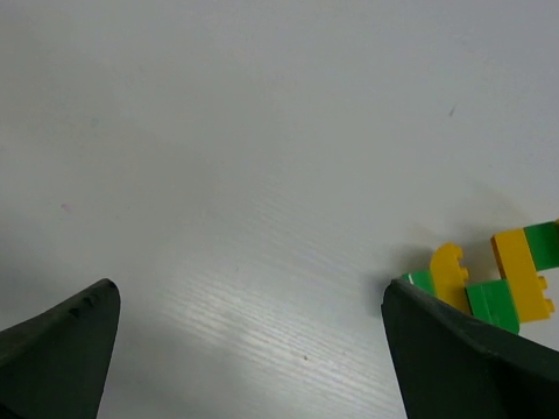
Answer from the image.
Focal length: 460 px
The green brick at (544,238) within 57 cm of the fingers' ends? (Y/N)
Y

